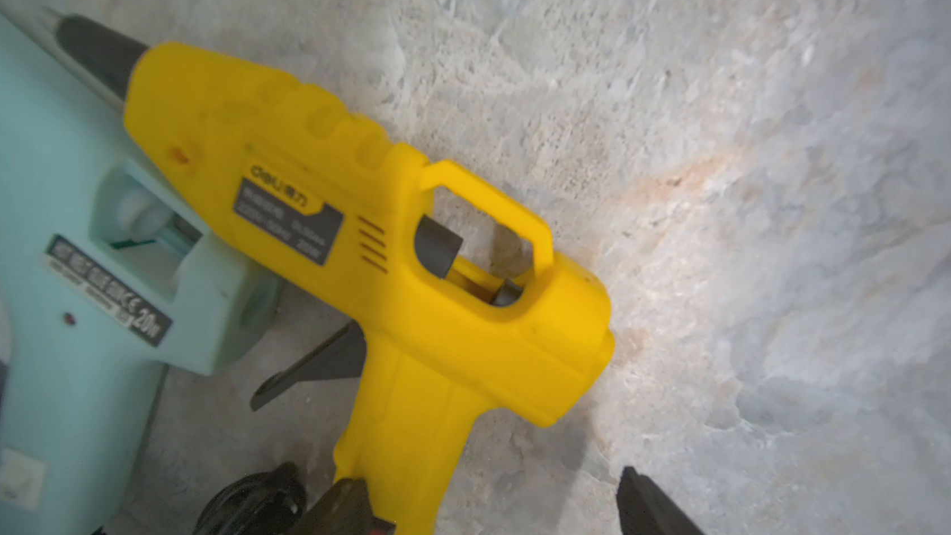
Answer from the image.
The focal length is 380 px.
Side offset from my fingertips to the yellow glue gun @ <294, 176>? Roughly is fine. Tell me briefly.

Roughly 3 cm to the left for the yellow glue gun @ <294, 176>.

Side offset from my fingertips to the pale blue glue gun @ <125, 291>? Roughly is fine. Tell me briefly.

Roughly 7 cm to the left for the pale blue glue gun @ <125, 291>.

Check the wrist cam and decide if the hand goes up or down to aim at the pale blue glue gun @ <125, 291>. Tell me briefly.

Move the hand up.

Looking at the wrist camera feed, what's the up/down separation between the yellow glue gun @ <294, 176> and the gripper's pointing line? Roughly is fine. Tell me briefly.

Should be 7 cm up.

